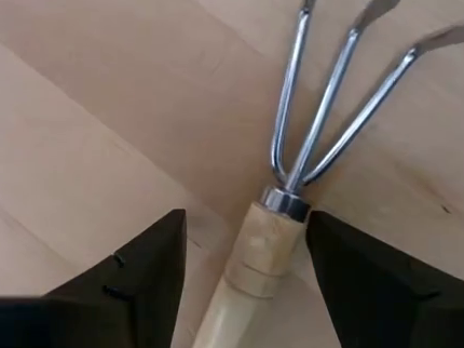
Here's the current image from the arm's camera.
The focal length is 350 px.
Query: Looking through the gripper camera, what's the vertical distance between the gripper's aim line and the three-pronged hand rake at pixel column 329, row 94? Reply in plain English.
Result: Just 4.1 centimeters up.
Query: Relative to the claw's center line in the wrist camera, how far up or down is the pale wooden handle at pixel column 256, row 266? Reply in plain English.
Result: Move 0.4 centimeters down.
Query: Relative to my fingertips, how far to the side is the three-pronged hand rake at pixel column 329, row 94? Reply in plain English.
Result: I'd say 2.0 centimeters right.
